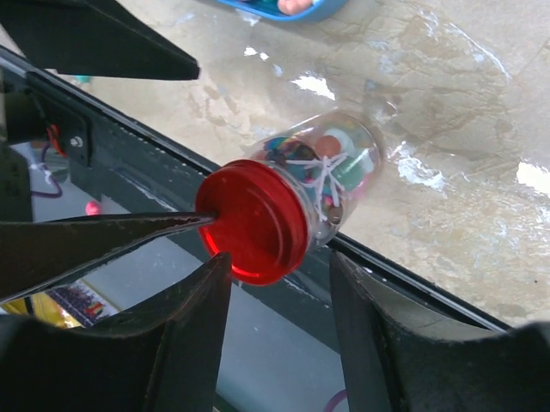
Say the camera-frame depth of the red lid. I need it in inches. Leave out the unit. 6.3
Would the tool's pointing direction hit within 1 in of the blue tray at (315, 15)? no
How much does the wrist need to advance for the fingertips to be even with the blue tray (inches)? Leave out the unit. 5.8
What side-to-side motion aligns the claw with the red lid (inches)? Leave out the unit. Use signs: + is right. -0.3
